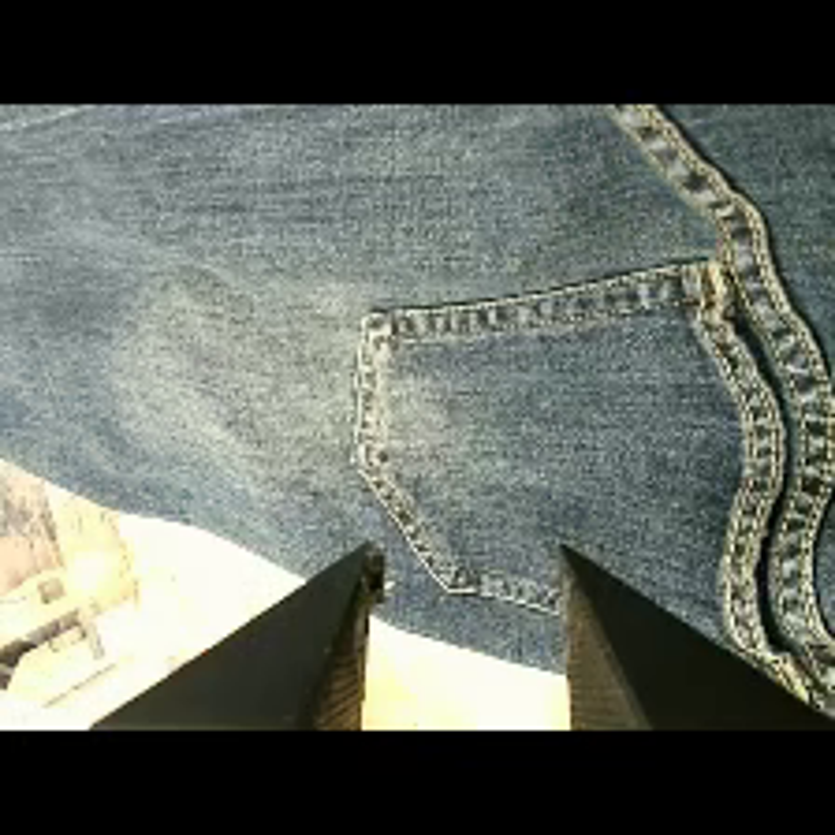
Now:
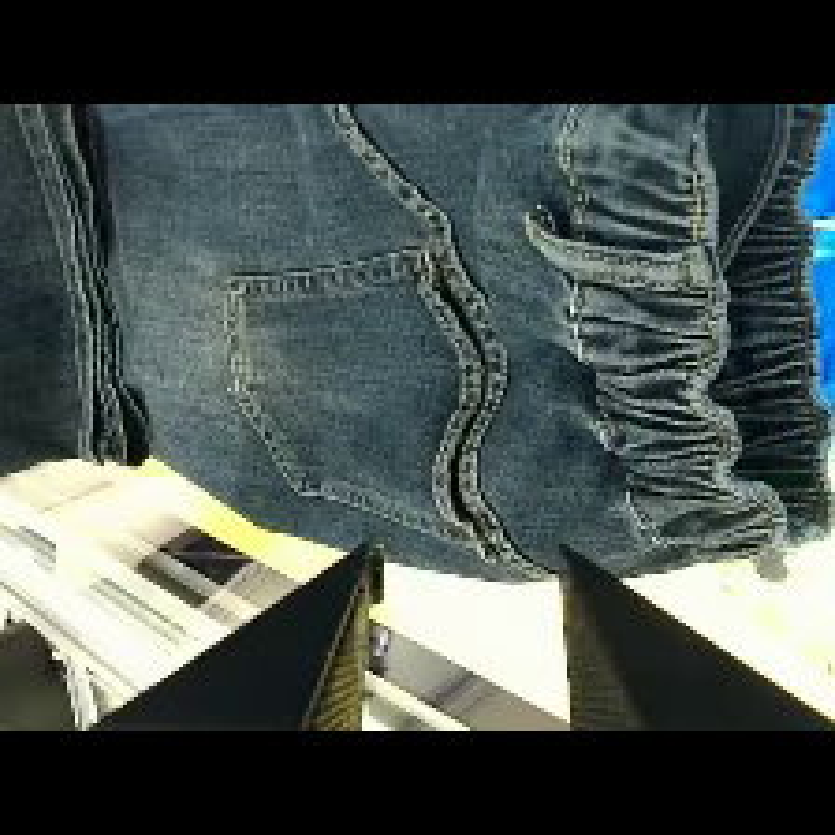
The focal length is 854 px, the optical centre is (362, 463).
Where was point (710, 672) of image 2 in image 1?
on the gripper
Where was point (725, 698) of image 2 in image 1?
on the gripper
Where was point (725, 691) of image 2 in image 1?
on the gripper
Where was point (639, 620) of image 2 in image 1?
on the gripper
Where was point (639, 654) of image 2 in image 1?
on the gripper
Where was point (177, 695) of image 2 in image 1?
on the gripper
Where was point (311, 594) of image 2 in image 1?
on the gripper
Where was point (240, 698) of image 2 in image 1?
on the gripper
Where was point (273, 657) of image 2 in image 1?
on the gripper
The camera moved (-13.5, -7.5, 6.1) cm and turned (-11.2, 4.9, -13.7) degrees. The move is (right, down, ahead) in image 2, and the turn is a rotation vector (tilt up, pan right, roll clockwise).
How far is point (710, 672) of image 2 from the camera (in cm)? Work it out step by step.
Match in image 1: it moves with the camera, so can't triangulate
Depth by eye ≈ 11.2 cm
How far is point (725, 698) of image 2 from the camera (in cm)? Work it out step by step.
Match in image 1: it moves with the camera, so can't triangulate
Depth by eye ≈ 10.5 cm
